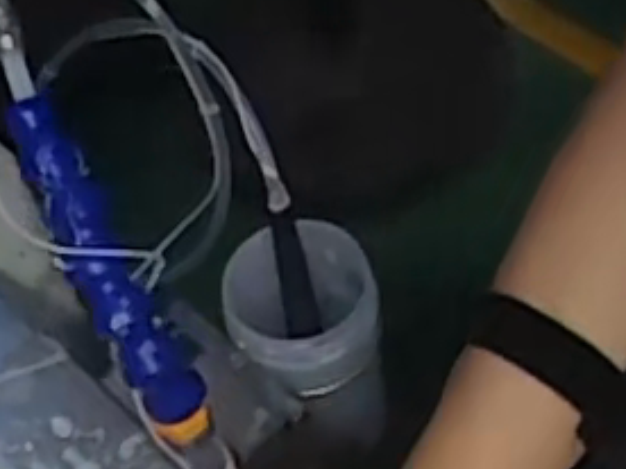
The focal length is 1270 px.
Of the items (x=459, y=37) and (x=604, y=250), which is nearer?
(x=604, y=250)

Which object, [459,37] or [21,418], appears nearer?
[21,418]

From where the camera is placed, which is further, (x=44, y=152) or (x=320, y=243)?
(x=320, y=243)

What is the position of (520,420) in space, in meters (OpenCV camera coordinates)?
(0.073, 0.065, 0.447)

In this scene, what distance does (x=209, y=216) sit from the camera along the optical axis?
27.43 inches

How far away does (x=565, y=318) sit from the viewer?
45.0cm

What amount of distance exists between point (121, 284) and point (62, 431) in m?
0.082

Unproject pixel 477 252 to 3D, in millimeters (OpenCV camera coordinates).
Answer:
(231, 25, 1778)

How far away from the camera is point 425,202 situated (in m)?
1.796

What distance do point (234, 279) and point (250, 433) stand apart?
0.080m

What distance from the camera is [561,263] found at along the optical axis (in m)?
0.448

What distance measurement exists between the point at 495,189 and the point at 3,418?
4.400ft

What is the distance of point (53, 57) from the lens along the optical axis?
2.307 feet

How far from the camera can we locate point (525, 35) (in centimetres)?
179.0

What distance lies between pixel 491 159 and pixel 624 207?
1386mm

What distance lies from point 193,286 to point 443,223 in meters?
1.109

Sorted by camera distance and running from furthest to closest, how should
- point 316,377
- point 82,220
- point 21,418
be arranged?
point 316,377 > point 21,418 > point 82,220

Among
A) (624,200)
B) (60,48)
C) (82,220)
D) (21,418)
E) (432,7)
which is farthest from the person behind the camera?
(432,7)

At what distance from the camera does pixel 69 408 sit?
536 millimetres

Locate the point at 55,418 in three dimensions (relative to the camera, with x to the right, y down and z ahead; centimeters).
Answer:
(-10.6, 7.5, 53.4)

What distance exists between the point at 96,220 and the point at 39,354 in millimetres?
99

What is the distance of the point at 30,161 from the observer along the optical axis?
1.596 feet

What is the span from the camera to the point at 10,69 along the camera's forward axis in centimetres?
50.4
